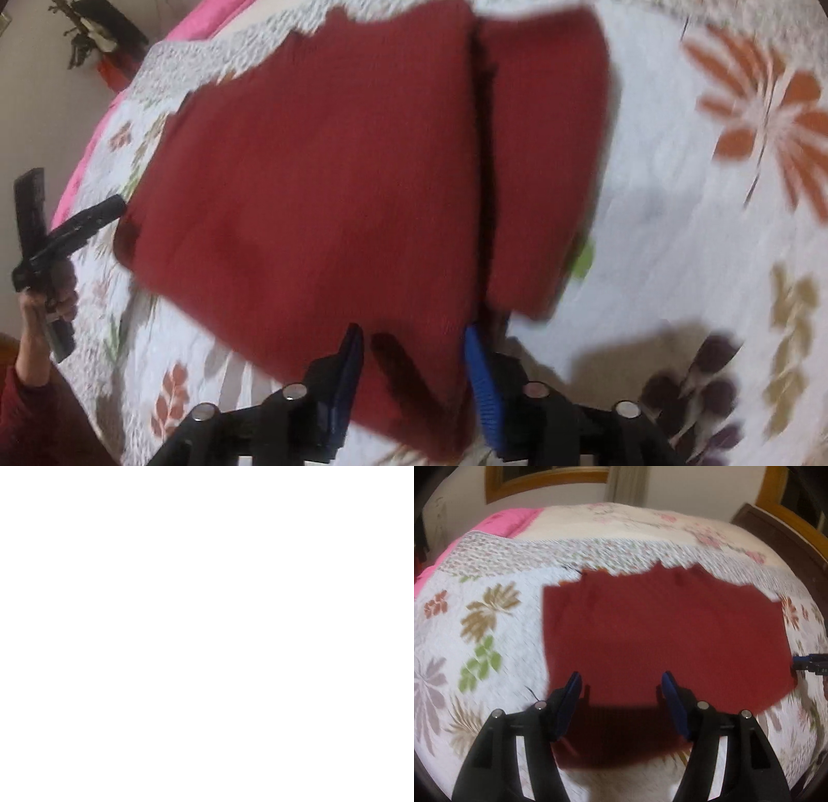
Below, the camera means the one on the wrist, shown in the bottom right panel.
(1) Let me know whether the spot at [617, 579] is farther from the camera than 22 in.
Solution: No
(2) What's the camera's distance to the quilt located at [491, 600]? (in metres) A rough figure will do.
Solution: 0.20
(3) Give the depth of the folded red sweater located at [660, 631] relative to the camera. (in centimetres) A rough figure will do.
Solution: 22
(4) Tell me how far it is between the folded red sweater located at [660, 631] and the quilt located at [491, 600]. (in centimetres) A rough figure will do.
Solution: 28
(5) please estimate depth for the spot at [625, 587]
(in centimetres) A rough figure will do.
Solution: 25
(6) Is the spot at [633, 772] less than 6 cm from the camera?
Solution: No
